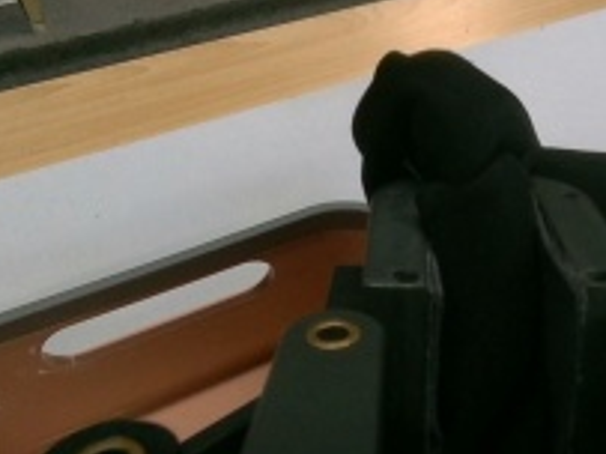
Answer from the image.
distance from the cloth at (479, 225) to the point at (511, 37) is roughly 41.0 centimetres
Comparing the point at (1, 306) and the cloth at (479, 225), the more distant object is the point at (1, 306).
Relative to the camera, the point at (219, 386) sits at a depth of 30.1 centimetres.
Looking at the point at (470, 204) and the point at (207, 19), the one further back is the point at (207, 19).
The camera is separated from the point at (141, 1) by 148.0 centimetres.
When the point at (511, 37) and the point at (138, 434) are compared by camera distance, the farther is the point at (511, 37).
